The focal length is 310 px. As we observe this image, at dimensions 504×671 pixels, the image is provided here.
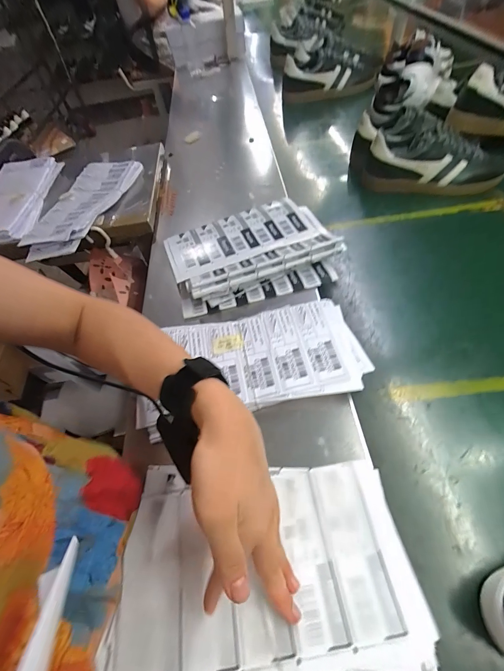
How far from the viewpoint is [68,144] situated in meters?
2.06

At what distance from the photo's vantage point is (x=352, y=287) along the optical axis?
19.45 inches

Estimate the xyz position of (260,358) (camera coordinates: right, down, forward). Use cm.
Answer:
(1.0, 2.8, 38.7)

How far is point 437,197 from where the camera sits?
1.949 ft

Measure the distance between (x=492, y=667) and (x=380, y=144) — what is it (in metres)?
0.71

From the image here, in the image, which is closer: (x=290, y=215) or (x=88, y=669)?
(x=88, y=669)

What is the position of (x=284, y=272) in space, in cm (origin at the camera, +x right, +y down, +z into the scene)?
(5.0, -9.6, 47.8)

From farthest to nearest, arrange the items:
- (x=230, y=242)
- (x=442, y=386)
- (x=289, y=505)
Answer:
(x=230, y=242)
(x=442, y=386)
(x=289, y=505)

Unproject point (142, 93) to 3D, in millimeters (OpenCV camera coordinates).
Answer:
(-721, -1596, 2068)

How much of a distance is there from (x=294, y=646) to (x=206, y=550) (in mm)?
95

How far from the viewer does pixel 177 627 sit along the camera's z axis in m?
0.25

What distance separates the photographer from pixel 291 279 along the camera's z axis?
1.574 feet

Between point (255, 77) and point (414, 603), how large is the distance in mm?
1733

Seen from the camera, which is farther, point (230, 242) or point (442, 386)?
point (230, 242)

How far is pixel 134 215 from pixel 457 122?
672mm

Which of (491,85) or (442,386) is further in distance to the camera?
(491,85)

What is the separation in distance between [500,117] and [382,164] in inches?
10.76

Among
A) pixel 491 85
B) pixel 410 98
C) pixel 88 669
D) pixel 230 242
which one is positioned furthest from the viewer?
pixel 410 98

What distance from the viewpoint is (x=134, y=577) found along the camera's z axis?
0.28m

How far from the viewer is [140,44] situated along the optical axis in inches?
74.21

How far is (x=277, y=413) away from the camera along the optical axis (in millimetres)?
374

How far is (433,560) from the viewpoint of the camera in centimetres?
29.3

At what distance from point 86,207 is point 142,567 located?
577mm
